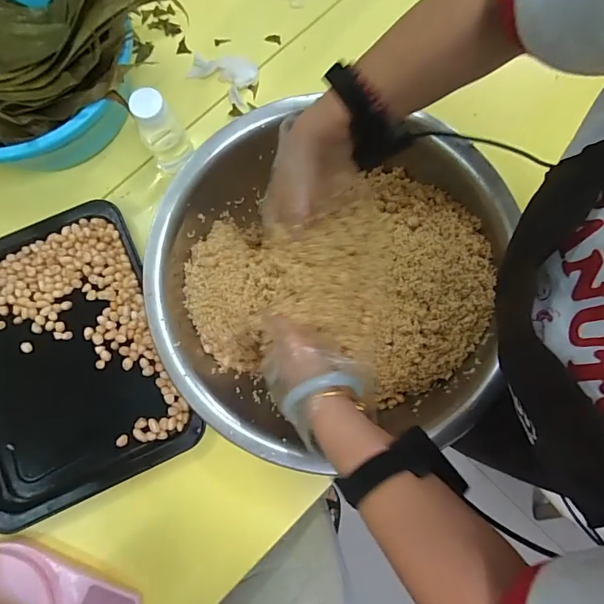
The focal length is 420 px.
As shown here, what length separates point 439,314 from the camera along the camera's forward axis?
1.517ft

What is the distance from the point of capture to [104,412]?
1.990 ft

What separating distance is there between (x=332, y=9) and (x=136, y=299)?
1.740 feet

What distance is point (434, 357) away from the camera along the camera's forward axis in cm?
48.0

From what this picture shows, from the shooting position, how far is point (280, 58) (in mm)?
640

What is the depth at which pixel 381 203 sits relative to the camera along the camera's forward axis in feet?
1.62

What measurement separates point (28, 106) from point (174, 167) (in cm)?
18.0

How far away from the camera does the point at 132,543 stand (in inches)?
21.33

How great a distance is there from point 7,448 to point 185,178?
0.41 metres

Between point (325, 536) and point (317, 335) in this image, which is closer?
point (317, 335)

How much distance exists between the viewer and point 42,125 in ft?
1.66

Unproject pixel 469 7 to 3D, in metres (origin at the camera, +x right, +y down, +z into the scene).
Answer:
(0.132, -0.232, 0.332)

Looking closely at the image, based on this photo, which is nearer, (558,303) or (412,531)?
(558,303)

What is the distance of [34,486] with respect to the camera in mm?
528

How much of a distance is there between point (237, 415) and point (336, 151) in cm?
28.2

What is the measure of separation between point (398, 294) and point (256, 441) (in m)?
0.21

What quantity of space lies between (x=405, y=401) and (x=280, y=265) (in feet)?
0.76

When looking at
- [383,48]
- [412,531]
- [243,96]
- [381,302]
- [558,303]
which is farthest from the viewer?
[243,96]

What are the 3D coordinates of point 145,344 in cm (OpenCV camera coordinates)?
(-20.6, 5.6, 55.6)

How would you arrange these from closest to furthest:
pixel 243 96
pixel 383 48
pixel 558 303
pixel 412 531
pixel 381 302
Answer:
pixel 558 303 < pixel 412 531 < pixel 383 48 < pixel 381 302 < pixel 243 96

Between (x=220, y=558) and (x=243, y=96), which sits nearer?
(x=220, y=558)

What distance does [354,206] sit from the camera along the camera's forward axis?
0.46 m

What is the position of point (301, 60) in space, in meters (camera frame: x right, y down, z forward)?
(-0.001, -0.368, 0.646)
